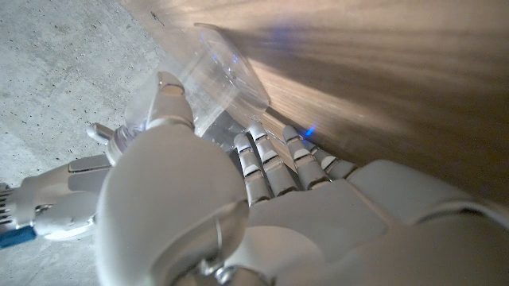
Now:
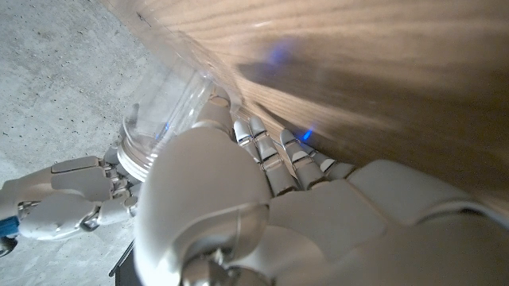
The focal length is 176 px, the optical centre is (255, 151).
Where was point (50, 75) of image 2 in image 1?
[65, 67]
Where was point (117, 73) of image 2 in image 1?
[128, 66]
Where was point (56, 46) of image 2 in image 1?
[72, 39]
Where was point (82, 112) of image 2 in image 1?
[94, 103]
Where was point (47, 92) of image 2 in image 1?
[62, 83]
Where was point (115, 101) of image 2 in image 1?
[126, 93]
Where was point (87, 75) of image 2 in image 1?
[100, 67]
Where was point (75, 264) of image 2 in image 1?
[86, 248]
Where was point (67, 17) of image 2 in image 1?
[82, 11]
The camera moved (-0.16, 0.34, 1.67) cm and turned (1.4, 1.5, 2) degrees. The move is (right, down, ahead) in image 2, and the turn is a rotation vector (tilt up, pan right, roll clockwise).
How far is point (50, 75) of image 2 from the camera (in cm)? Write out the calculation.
In image 1: (65, 67)
Lens distortion: small, but non-square pixels can throw off triangulation
Depth by eye ~ 71.7 cm
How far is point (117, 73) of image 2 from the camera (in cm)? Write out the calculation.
In image 1: (128, 66)
Lens distortion: small, but non-square pixels can throw off triangulation
Depth by eye ~ 84.1 cm
